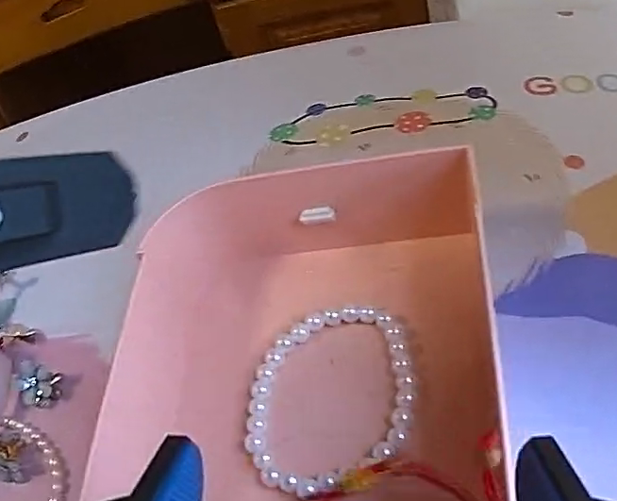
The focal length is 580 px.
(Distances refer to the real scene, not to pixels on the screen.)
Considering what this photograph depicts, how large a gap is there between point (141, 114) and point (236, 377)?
255 millimetres

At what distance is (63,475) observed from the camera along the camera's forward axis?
219 millimetres

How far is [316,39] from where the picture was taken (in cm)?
89.0

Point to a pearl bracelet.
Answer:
(328, 398)

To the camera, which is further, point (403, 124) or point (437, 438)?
point (403, 124)

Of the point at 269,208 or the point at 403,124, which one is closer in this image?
the point at 269,208

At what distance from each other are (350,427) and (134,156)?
0.25 metres

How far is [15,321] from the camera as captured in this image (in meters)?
0.29

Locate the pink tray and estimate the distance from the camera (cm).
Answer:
(167, 359), 21.6 cm

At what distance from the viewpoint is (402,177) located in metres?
0.23

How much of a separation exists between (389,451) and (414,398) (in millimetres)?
22

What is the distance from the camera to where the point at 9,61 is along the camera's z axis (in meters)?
0.93

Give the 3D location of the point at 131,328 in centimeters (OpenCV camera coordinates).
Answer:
(-6.4, 2.7, 20.0)

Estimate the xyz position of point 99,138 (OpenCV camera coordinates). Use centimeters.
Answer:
(-15.5, -8.4, 40.2)

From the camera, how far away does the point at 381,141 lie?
1.008ft

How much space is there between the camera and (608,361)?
0.19 metres

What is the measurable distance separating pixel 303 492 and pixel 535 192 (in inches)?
6.62

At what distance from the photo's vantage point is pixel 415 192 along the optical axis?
0.23 metres

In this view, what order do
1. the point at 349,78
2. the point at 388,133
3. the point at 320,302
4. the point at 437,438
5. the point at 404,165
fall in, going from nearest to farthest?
the point at 437,438, the point at 404,165, the point at 320,302, the point at 388,133, the point at 349,78
